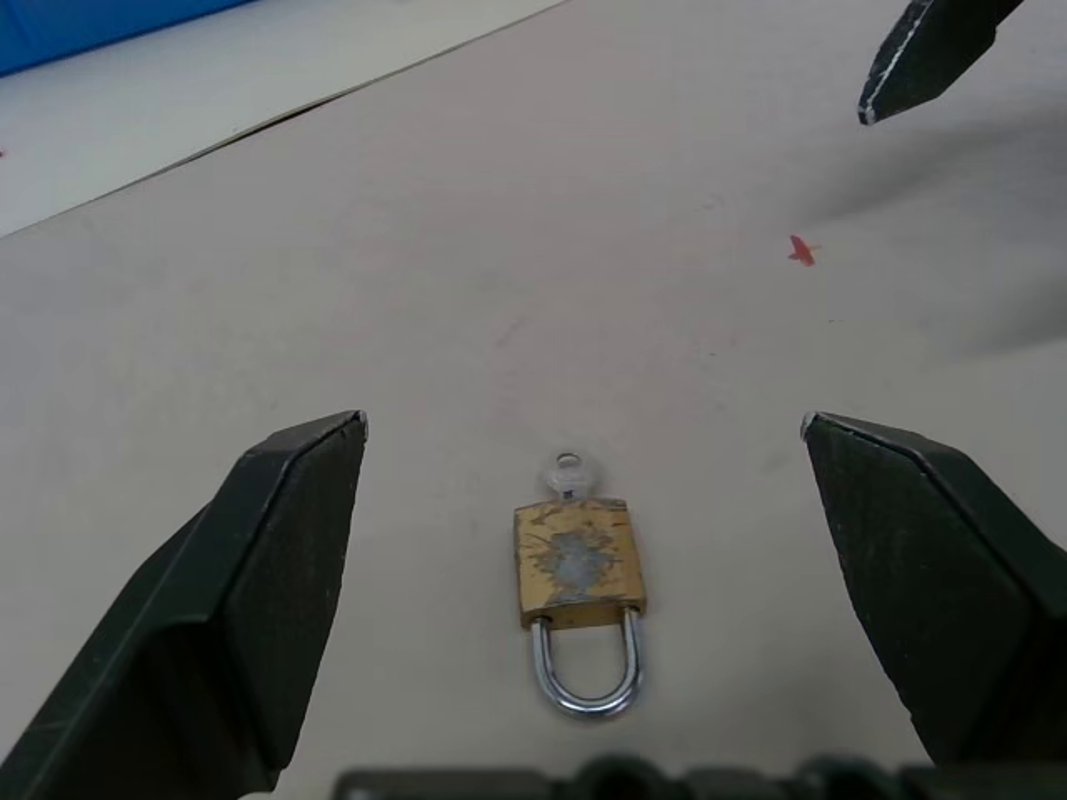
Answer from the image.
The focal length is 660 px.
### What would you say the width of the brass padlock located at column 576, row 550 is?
I'd put it at 0.9 inches.

